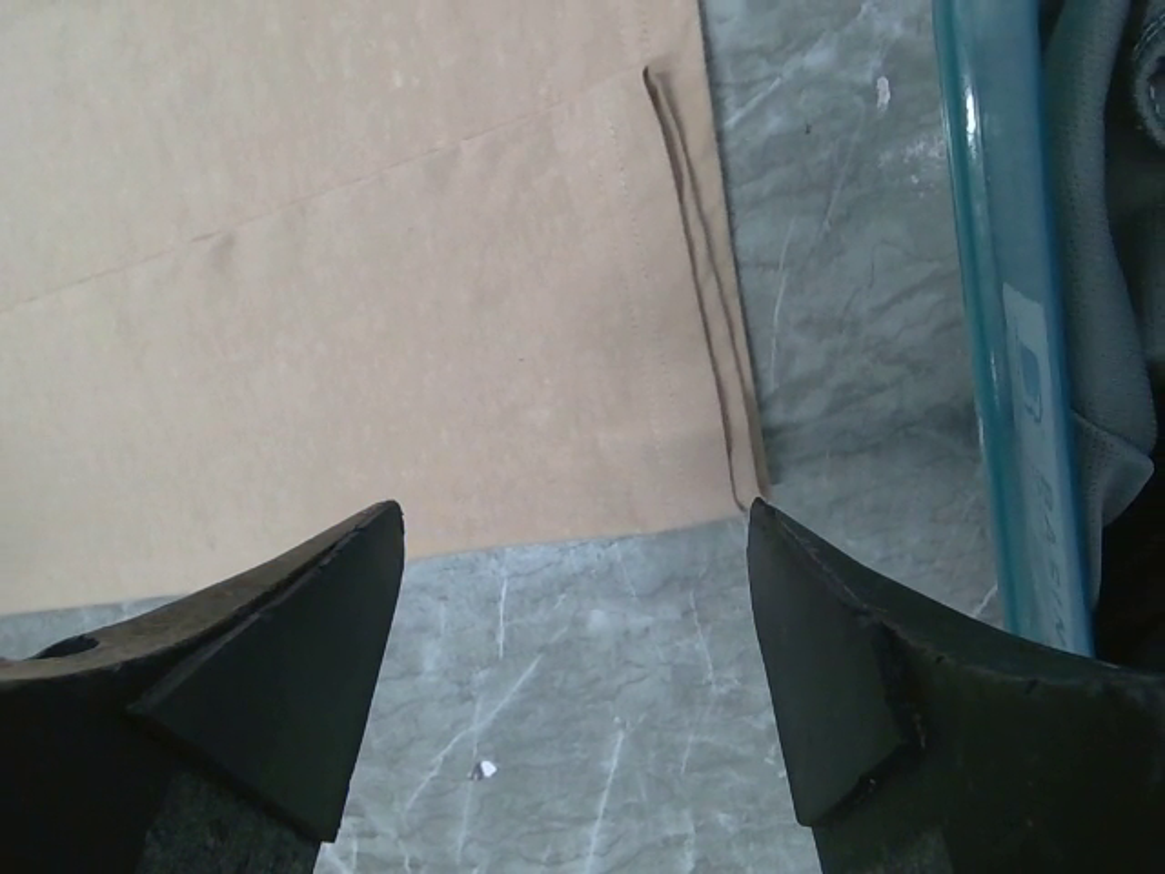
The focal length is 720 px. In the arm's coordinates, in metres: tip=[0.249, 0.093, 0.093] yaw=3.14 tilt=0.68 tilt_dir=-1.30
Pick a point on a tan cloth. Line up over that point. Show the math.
Tan cloth: pixel (341, 255)
Spot straight below the gripper: (641, 434)
Error right in the image: about -0.100 m
Error up in the image: about 0.056 m
Image right, in the arm's axes = (cos(yaw), sin(yaw)) = (cos(3.14), sin(3.14)) = (-1.000, 0.002)
Image up, in the arm's axes = (-sin(yaw), cos(yaw)) = (-0.002, -1.000)
Move = error right * image right + error up * image up = -0.100 * (-1.000, 0.002) + 0.056 * (-0.002, -1.000) = (0.100, -0.056) m
Target = tip + move = (0.249, 0.093) + (0.100, -0.056) = (0.349, 0.037) m
Length of the move = sqrt(0.100^2 + (-0.056)^2) = 0.115 m
Already lined up (within 0.02 m)? 0.115 >= 0.02, so no
